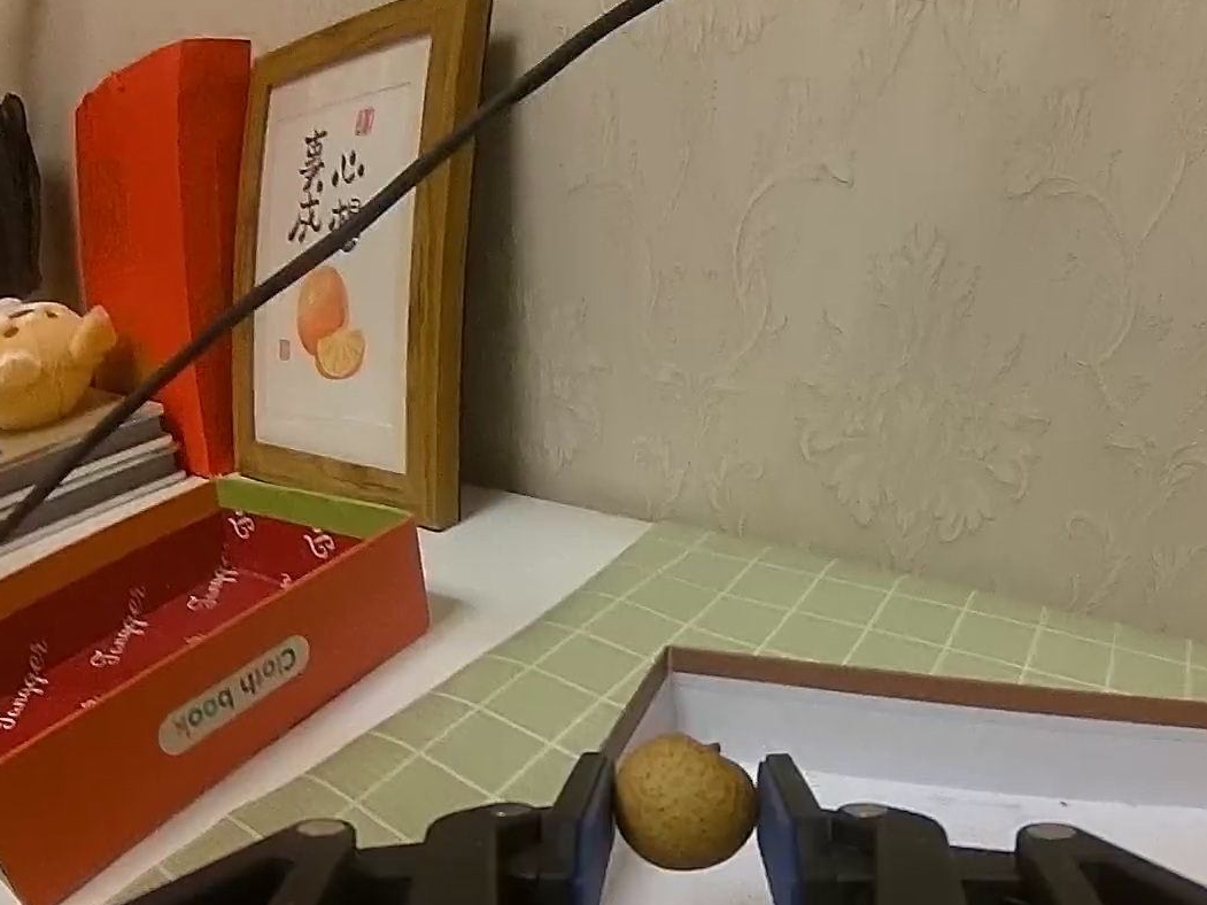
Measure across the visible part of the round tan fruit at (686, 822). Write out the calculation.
Actual size ~ 2.3 cm
Edge pixels: (683, 733), (689, 871)
Size in pixels = sqrt((689 - 683)**2 + (871 - 733)**2) = 138 px
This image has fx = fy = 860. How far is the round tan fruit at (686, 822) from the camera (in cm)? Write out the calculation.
Depth = focal length * actual size / size in pixels = 860 * 2.3 / 138 = 14.3 cm
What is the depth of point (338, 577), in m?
0.34
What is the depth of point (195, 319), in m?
0.58
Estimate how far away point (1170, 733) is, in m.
0.26
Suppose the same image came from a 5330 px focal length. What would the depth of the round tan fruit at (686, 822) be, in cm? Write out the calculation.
Depth = focal length * actual size / size in pixels = 5330 * 2.3 / 138 = 88.8 cm
